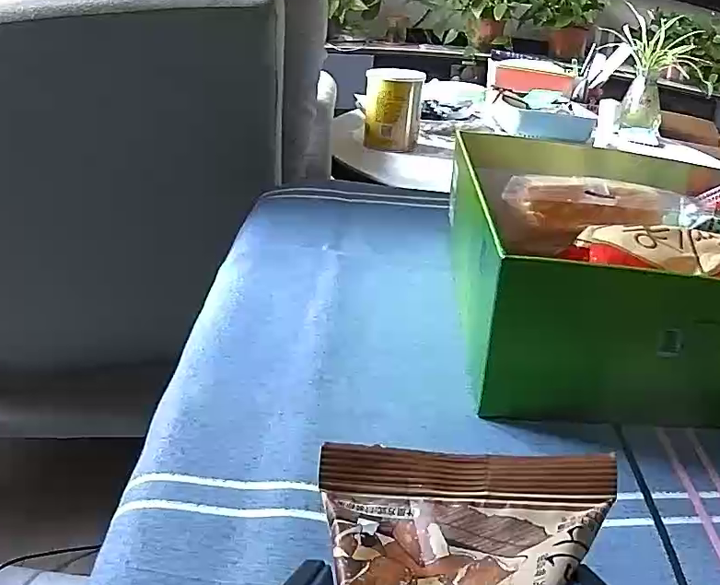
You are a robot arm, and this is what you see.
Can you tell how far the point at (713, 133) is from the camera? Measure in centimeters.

237.7 centimeters

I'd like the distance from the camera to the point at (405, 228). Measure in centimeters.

44.9 centimeters

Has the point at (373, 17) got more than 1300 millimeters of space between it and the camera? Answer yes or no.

Yes

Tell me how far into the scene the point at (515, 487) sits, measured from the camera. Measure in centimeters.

15.7 centimeters

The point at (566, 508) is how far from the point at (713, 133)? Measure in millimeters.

2666 millimeters

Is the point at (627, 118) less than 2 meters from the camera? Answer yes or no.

Yes

